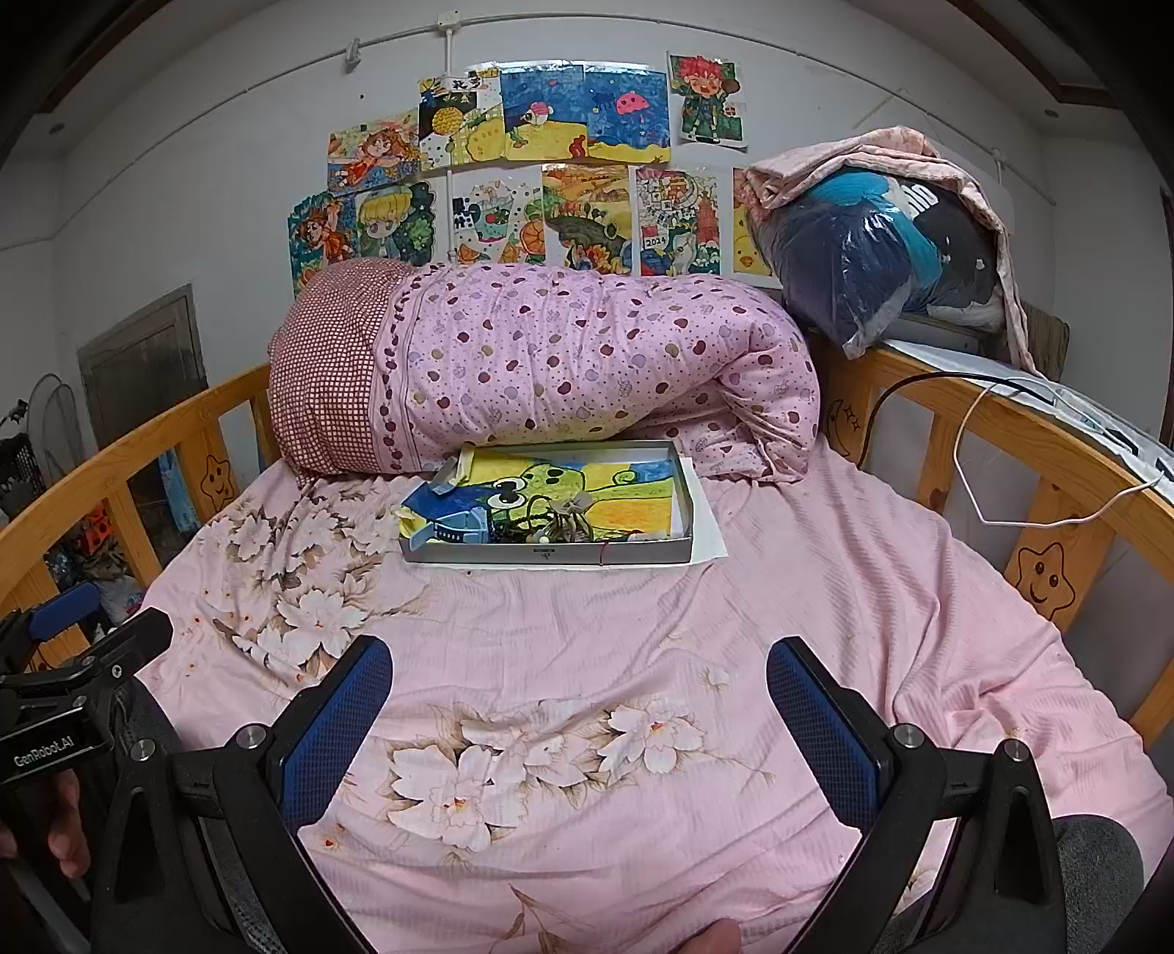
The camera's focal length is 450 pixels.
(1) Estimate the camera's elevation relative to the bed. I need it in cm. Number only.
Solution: 29.8
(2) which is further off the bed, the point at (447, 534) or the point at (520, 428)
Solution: point at (520, 428)
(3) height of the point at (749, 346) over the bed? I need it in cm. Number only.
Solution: 19.0
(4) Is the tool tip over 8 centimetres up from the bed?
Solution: Yes
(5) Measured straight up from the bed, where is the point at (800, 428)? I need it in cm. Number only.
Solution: 8.2
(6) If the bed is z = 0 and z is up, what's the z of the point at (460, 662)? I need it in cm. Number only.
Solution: 0.0
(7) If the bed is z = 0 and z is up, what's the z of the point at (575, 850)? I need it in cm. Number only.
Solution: 0.0
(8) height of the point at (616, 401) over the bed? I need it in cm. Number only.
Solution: 11.4
